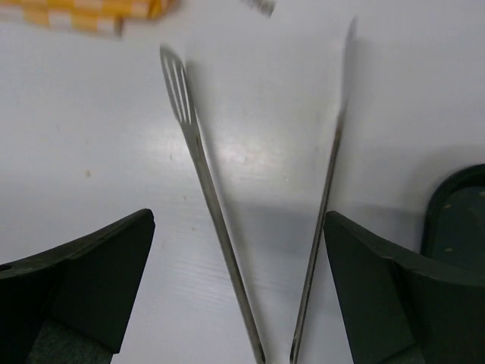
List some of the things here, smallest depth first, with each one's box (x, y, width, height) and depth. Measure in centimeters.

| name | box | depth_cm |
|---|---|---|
| dark green tray | [421, 165, 64, 110] | 20.7 |
| small metal object | [160, 46, 105, 318] | 24.2 |
| yellow checkered cloth | [0, 5, 121, 30] | 25.2 |

